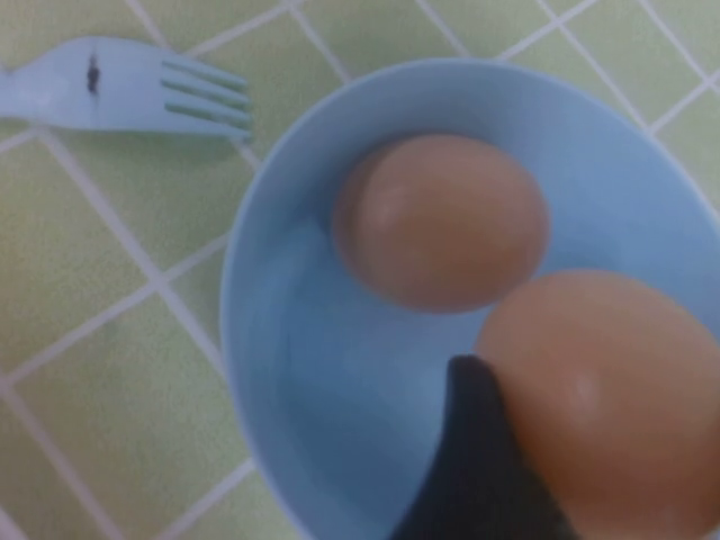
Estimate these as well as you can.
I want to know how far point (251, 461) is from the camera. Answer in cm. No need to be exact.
I'd estimate 17 cm.
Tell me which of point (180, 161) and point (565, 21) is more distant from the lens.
I'd go with point (565, 21).
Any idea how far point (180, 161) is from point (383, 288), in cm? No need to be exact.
Just about 7 cm.
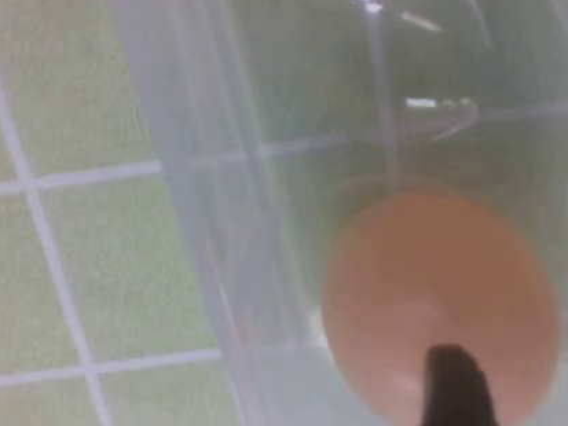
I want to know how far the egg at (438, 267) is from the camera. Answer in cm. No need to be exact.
I'd estimate 15 cm.
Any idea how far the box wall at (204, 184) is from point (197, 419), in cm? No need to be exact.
Just about 6 cm.
